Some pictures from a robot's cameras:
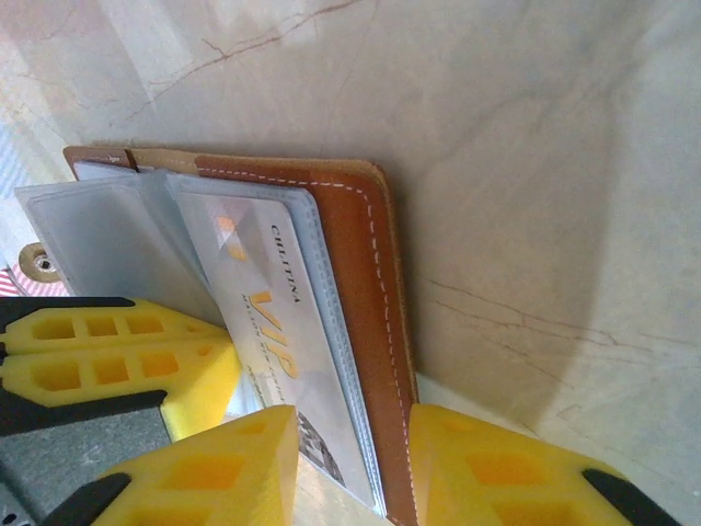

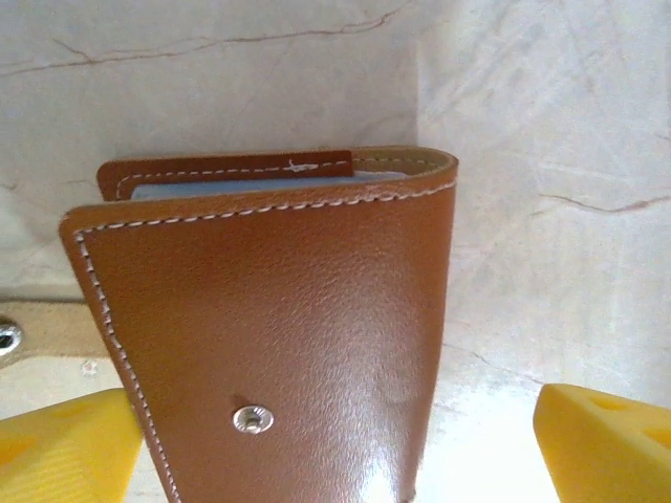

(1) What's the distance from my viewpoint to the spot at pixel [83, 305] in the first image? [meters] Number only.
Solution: 0.133
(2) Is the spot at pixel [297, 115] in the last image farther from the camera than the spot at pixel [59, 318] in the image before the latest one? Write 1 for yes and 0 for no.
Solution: 0
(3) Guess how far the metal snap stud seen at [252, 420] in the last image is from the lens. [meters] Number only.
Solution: 0.089
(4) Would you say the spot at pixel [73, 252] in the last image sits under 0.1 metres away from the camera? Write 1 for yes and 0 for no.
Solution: 1
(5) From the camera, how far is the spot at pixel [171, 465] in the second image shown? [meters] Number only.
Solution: 0.094
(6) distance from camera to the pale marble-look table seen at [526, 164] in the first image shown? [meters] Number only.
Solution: 0.059
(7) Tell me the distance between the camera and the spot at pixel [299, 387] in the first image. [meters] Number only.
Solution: 0.112
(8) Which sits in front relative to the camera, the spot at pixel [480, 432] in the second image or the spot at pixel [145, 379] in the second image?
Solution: spot at pixel [145, 379] in the second image
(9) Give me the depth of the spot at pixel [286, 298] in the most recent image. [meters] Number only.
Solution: 0.077
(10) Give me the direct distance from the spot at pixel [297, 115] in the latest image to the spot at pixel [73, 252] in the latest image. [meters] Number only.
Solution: 0.051
